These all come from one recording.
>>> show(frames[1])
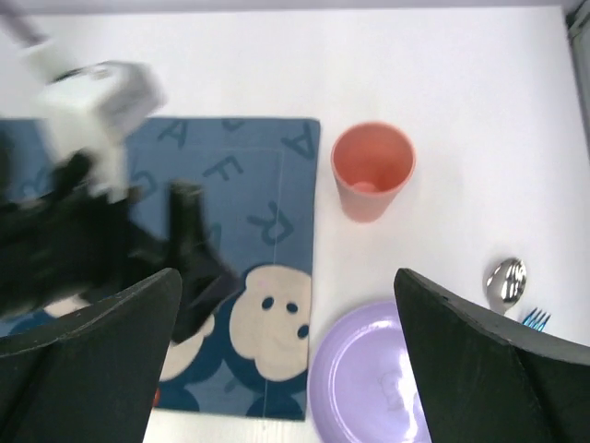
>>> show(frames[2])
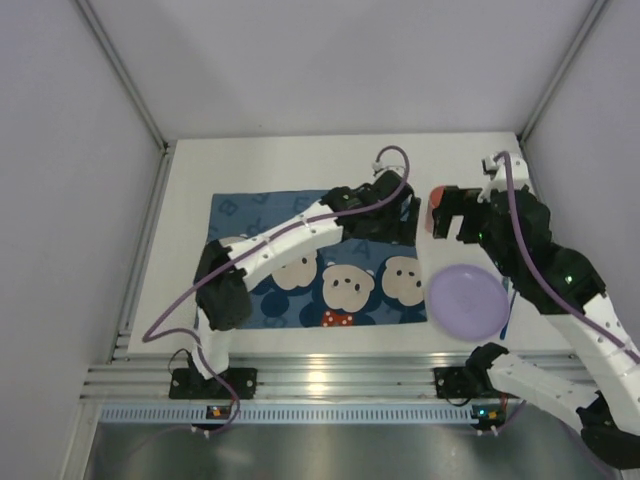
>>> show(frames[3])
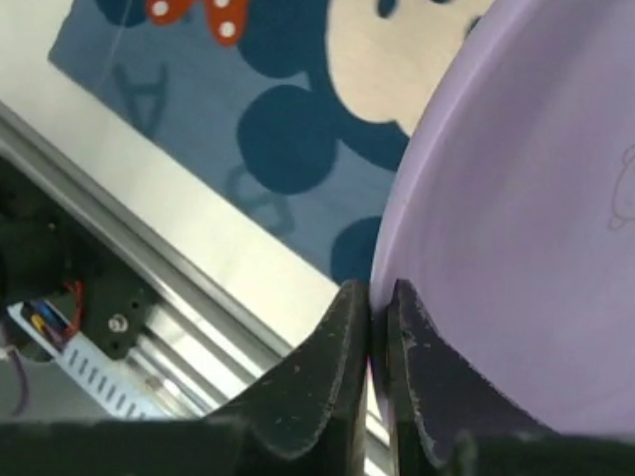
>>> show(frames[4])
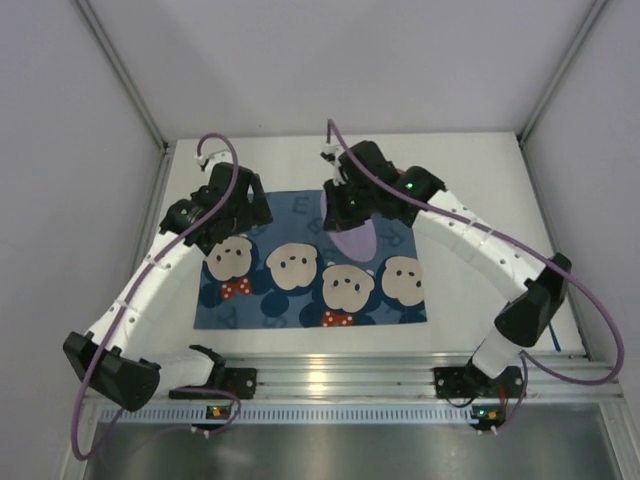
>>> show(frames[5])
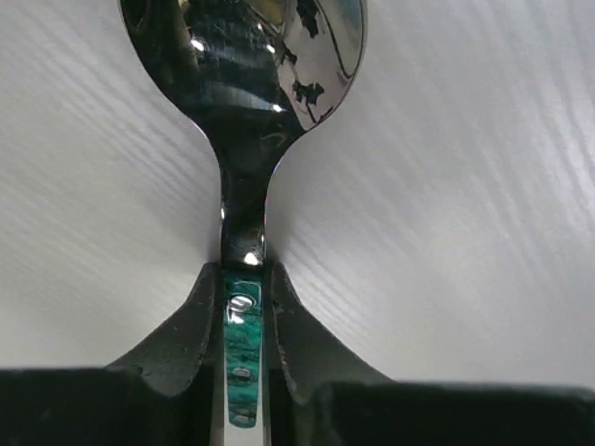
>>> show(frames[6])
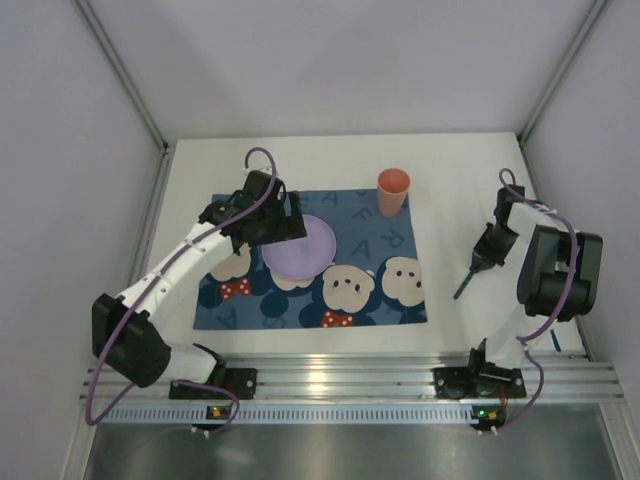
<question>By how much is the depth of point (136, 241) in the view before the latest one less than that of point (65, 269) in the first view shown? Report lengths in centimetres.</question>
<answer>5.0 cm</answer>
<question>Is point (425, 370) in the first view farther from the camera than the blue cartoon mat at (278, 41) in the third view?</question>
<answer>nope</answer>
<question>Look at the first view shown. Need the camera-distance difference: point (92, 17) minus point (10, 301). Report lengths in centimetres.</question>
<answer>48.8 cm</answer>
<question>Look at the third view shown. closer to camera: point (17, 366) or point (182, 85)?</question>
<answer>point (182, 85)</answer>
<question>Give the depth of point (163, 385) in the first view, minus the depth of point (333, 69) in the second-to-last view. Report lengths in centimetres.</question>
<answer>35.0 cm</answer>
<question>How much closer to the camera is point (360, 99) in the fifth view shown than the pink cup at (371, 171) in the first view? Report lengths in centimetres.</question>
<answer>36.0 cm</answer>
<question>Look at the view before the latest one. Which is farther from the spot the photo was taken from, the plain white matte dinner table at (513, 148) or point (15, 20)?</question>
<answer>the plain white matte dinner table at (513, 148)</answer>
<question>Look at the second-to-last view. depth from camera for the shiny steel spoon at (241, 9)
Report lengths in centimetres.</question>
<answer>8.8 cm</answer>
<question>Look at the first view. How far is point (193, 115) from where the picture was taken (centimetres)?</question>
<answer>56.7 cm</answer>
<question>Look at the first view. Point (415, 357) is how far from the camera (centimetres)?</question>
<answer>12.5 cm</answer>
